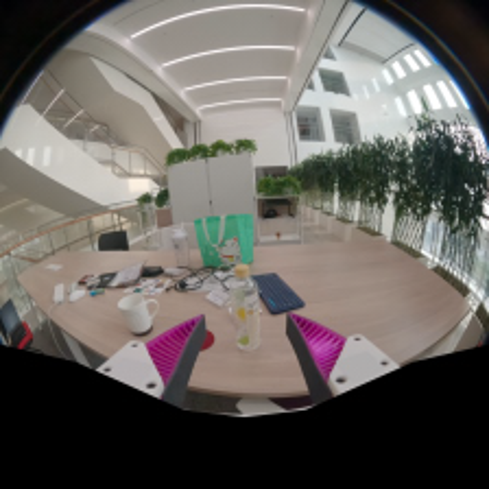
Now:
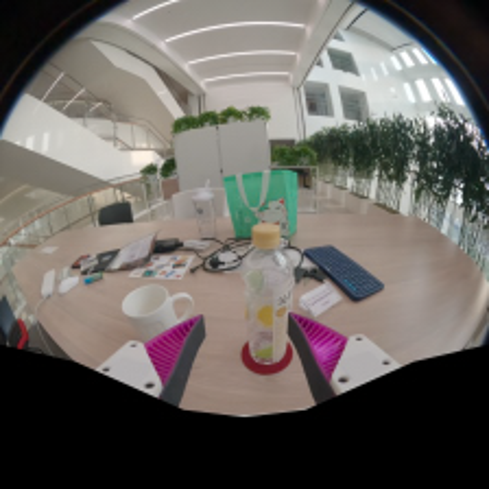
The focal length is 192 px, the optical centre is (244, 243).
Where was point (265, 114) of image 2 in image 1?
[251, 147]
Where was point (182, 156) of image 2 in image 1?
[174, 187]
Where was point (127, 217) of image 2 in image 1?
[123, 244]
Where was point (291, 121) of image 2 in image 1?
[283, 147]
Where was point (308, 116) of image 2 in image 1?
[300, 142]
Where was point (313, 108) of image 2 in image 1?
[305, 132]
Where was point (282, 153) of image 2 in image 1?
[267, 184]
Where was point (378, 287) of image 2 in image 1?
[297, 305]
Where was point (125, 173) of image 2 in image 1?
[122, 199]
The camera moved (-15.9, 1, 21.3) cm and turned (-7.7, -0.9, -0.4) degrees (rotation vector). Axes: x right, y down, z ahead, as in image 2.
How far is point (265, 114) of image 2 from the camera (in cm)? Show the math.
Match in image 1: (251, 147)
Lens distortion: too large to triangulate
Depth ≈ 258.3 cm
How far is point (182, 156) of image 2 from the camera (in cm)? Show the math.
Match in image 1: (174, 187)
Lens distortion: too large to triangulate
Depth ≈ 286.6 cm
